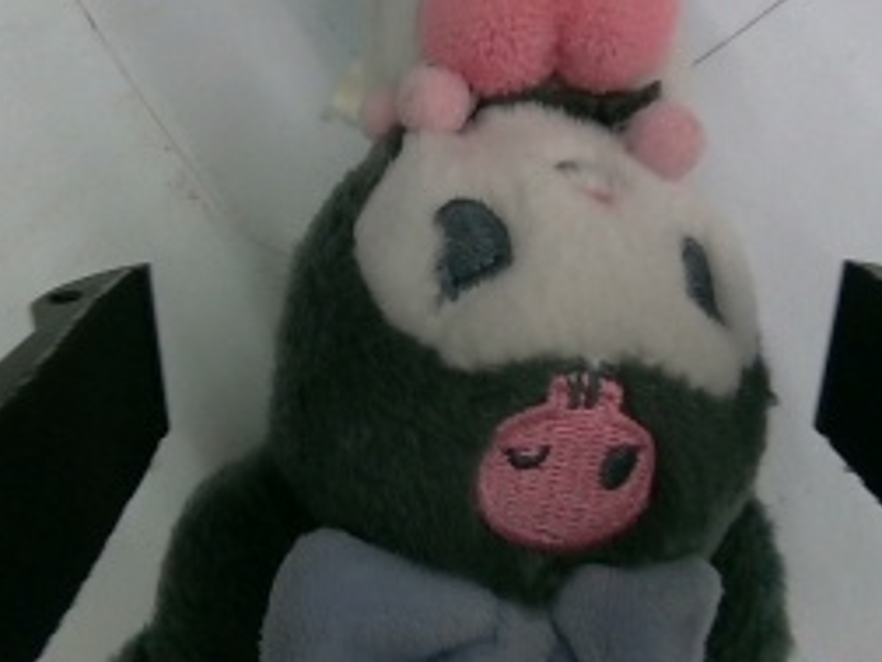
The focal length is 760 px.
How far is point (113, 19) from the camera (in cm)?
14.3
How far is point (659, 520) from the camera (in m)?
0.077
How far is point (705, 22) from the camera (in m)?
0.138
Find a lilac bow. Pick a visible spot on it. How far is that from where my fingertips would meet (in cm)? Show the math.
Where the fingertips would meet: at (469, 313), depth ≈ 11.2 cm
Lilac bow: at (379, 625), depth ≈ 7.4 cm
Ahead = object depth − fingertip depth = 7.4 − 11.2 = -3.8 cm
Right of the fingertips ≈ -1.2 cm
Down from the fingertips ≈ 2.8 cm
Total distance = √(ahead² + right² + down²) = √((-3.8)² + (-1.2)² + 2.8²) = 4.9 cm
